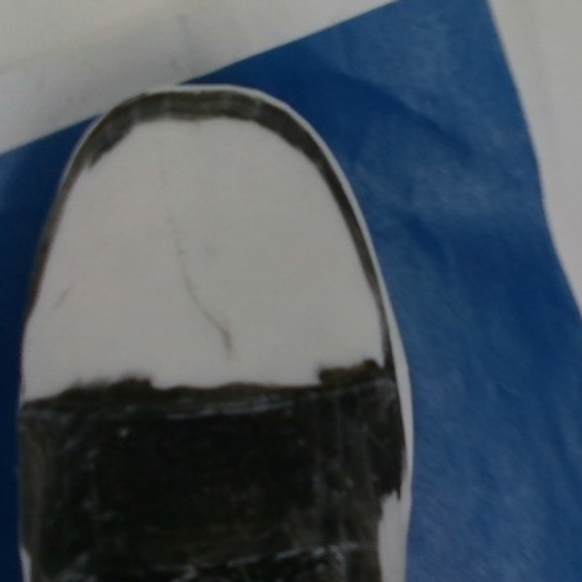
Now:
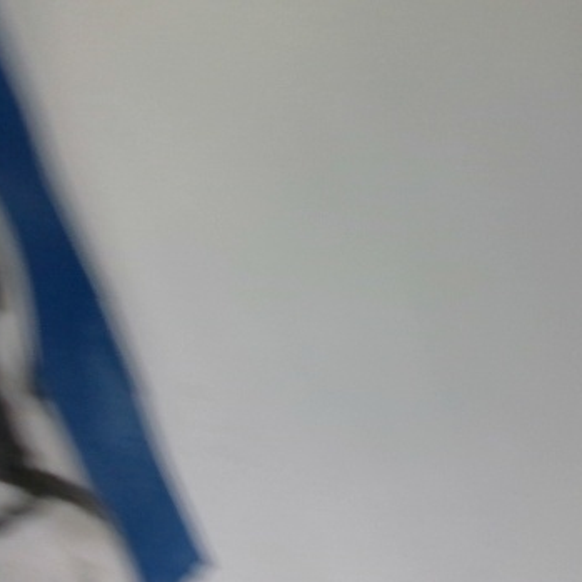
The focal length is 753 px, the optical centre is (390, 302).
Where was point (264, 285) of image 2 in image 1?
out of view
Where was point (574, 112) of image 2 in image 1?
out of view
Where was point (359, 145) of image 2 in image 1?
out of view
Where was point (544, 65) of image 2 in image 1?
out of view
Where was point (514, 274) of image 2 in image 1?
out of view
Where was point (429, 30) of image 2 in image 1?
out of view
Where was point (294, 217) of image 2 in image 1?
out of view
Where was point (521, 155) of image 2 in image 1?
out of view
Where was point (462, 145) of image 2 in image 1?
out of view
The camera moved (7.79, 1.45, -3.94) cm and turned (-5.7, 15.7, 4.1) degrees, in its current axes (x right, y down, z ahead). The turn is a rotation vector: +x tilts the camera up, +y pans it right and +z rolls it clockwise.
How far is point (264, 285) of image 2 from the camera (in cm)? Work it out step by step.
Same point in image 1: out of view, so can't triangulate
Estimated depth: about 21.4 cm
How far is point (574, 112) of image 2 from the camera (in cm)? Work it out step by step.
Same point in image 1: out of view, so can't triangulate
Estimated depth: about 22.8 cm
